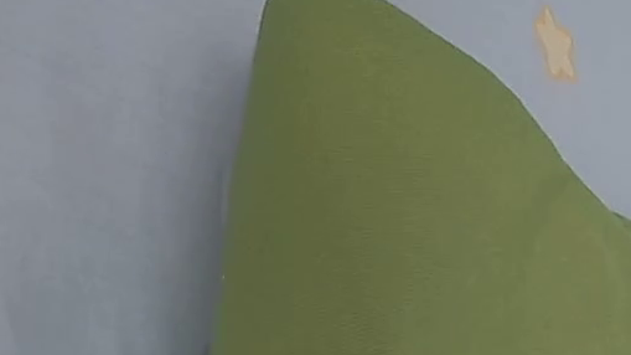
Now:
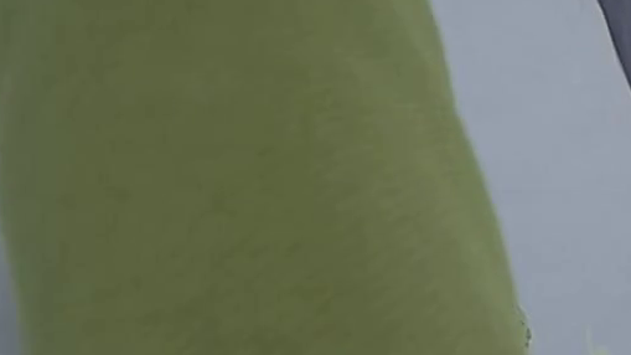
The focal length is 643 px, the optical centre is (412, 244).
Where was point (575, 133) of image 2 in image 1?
out of view
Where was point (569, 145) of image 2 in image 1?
out of view
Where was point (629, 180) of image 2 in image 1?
out of view
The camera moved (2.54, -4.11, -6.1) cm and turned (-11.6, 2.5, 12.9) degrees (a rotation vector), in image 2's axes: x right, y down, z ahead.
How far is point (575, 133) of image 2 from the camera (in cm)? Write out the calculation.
Same point in image 1: out of view, so can't triangulate
Depth by eye ≈ 42.3 cm
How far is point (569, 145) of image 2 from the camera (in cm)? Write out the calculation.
Same point in image 1: out of view, so can't triangulate
Depth by eye ≈ 41.2 cm
